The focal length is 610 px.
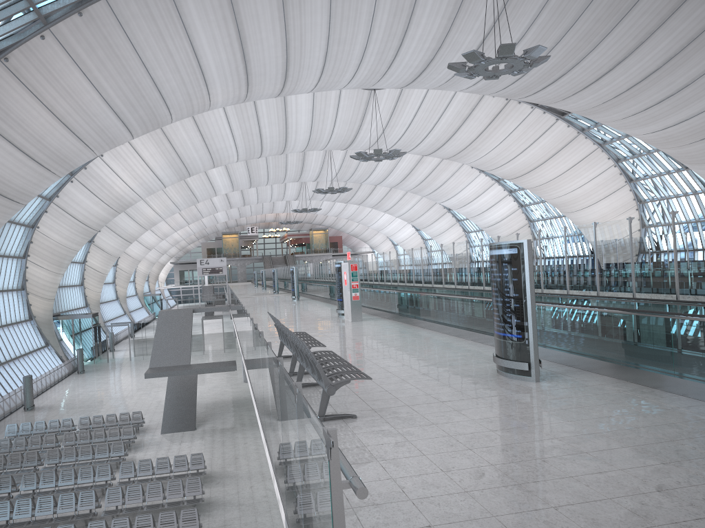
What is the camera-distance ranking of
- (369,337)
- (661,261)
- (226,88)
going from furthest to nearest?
(226,88) → (369,337) → (661,261)

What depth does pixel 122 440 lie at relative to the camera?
2435cm

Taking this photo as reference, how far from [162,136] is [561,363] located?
3813 centimetres

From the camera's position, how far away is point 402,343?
12.8 metres

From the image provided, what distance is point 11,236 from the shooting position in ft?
126

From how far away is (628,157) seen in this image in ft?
158

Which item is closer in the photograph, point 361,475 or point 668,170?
point 361,475

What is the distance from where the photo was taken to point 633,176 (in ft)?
164

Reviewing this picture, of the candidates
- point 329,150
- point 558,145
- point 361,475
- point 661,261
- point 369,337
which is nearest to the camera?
point 361,475

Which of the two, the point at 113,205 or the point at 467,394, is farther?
the point at 113,205

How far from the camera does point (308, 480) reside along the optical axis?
2.81 meters

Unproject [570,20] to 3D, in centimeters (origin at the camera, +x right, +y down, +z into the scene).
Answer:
(1037, -1162, 2906)

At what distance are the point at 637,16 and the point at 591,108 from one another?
858cm

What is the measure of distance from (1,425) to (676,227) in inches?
1223

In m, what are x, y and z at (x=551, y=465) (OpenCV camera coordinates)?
(1.57, 1.58, 4.80)

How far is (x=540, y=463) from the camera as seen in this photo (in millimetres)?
4849

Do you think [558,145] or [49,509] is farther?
[558,145]

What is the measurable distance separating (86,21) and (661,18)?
25.6 metres

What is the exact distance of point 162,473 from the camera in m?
19.4

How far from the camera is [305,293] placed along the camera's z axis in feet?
125

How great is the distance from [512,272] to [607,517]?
184 inches

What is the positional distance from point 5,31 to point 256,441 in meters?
17.5

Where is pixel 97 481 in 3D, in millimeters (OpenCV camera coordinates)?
(-7924, 6769, 18966)
